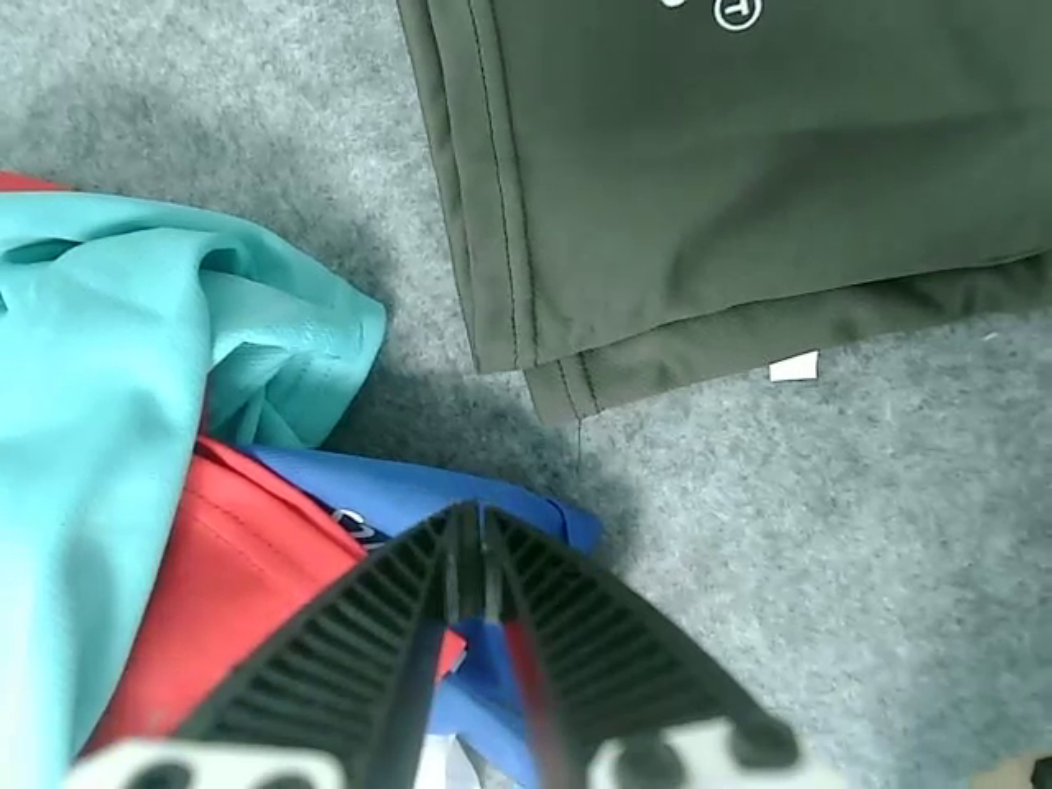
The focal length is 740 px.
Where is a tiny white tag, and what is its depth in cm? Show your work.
Pixel: (794, 365)
Endpoints: (767, 368), (816, 365)
Size in pixels = sqrt((816 - 767)^2 + (368 - 365)^2) = 49 px
Actual size ≈ 1.4 cm
Distance from the camera = focal length * actual size / size in pixels = 740 * 1.4 / 49 = 21.1 cm
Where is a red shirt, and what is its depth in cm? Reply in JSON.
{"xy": [230, 609], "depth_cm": 19.3}
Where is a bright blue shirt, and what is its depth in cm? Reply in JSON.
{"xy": [396, 490], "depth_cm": 20.4}
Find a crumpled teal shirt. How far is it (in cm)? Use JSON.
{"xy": [150, 378], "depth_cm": 17.2}
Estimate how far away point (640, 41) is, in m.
0.21
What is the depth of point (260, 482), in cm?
19.9
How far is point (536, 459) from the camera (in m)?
0.24
